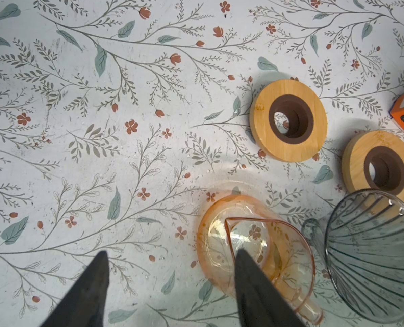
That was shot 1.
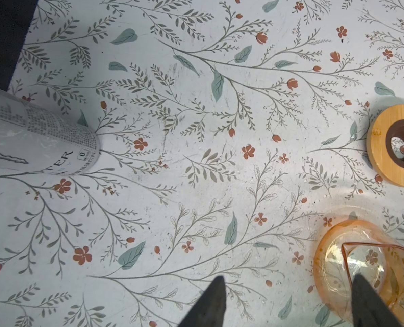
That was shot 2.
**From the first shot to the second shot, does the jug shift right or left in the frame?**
right

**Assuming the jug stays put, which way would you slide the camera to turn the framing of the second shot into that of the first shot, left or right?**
right

